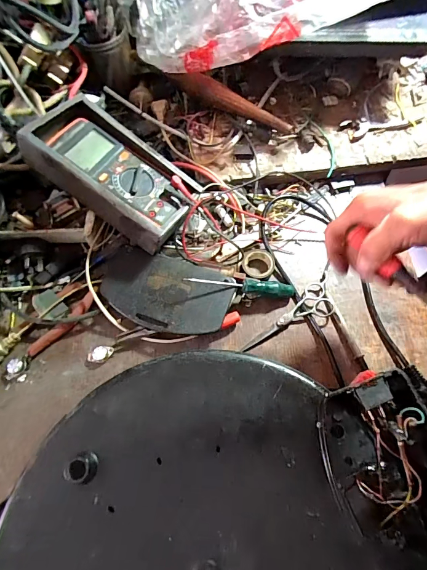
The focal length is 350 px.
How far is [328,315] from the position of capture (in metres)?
0.440

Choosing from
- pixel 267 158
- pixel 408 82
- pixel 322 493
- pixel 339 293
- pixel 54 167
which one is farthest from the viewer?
pixel 408 82

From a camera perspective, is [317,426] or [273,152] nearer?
[317,426]

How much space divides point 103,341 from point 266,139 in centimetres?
36.9

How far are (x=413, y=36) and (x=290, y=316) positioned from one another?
1.324ft

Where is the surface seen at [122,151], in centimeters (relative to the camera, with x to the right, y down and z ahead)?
(-11.9, -17.6, 45.4)

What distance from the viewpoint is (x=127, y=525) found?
0.900ft

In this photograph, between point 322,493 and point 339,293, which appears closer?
point 322,493

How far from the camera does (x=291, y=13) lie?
0.392 m

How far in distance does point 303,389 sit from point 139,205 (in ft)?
0.945

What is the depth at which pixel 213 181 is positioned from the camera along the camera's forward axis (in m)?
0.495

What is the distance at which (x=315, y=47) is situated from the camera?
462mm

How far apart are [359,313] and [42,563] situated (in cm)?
41.4

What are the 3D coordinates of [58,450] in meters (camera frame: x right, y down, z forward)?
(-0.132, 0.141, 0.296)

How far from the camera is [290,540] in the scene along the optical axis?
269 mm

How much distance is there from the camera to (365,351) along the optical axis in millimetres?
434

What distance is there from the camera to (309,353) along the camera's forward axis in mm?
429

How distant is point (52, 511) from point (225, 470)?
14.4 centimetres

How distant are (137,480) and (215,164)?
410mm

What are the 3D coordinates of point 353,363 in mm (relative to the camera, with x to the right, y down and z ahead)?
(172, 96, 424)

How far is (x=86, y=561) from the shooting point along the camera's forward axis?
0.267 m

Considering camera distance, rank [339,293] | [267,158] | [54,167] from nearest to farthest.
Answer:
[54,167] → [339,293] → [267,158]

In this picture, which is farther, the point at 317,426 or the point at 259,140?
the point at 259,140
